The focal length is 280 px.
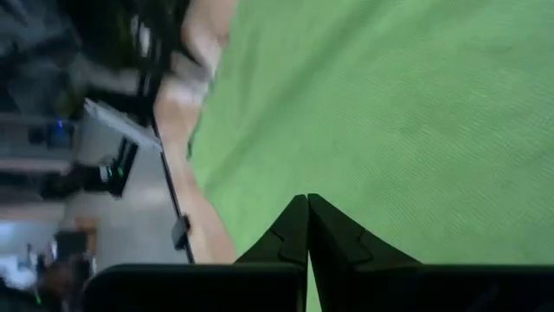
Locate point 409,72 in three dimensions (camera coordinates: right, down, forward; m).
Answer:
(0.080, -0.051, 0.168)

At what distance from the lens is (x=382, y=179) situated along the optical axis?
177mm

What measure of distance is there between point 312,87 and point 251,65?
3.88 inches

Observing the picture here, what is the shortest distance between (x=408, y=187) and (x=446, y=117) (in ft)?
0.14

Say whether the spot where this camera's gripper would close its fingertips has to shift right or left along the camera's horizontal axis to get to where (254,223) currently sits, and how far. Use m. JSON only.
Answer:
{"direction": "left", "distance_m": 0.033}

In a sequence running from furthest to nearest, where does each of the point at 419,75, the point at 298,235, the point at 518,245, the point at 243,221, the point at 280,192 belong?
the point at 243,221 → the point at 280,192 → the point at 419,75 → the point at 518,245 → the point at 298,235

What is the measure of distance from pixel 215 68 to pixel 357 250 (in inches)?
13.40

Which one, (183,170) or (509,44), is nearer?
(509,44)

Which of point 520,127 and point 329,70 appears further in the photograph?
point 329,70

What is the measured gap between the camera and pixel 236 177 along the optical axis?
306mm

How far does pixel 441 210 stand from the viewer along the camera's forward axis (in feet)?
0.49

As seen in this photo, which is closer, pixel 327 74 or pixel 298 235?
pixel 298 235

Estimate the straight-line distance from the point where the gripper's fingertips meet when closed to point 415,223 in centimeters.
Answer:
8.7

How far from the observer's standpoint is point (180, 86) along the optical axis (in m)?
0.45

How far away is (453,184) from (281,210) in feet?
0.45

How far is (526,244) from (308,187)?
0.13 meters

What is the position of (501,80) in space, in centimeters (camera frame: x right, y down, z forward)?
(10.8, -3.7, 13.3)

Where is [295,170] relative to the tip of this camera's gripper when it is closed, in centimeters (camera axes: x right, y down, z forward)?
(0.5, -0.8, 12.8)

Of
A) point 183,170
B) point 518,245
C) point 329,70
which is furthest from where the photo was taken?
point 183,170

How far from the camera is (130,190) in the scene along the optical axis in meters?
0.64

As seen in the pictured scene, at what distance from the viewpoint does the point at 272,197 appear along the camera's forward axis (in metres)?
0.26

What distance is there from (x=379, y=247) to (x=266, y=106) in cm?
22.5

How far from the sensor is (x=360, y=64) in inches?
7.67

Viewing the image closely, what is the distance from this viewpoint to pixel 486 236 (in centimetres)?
13.4

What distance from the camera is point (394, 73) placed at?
175 millimetres

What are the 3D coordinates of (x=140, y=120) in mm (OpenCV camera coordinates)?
(-264, -72, 538)

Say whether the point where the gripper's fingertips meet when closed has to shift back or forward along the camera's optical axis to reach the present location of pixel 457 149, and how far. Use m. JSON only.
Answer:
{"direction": "forward", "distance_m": 0.037}
